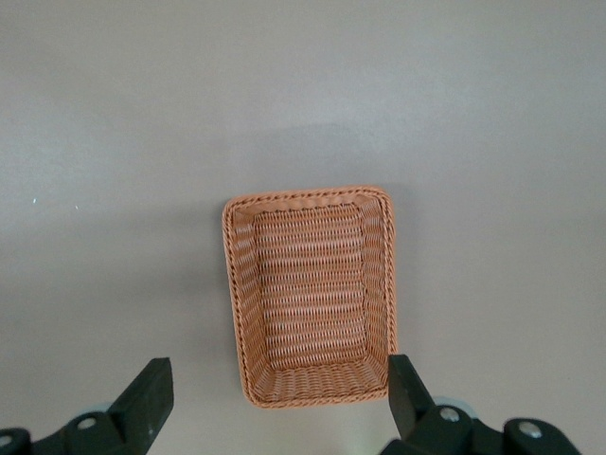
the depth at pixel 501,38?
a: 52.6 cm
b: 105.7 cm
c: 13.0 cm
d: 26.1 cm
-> a
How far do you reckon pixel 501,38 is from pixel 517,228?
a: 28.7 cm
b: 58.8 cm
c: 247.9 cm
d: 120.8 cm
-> a
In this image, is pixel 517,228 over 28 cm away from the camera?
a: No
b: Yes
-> b
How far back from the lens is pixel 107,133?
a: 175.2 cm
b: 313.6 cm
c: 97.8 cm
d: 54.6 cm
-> d
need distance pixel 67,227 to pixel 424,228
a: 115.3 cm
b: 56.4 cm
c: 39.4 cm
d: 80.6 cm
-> b
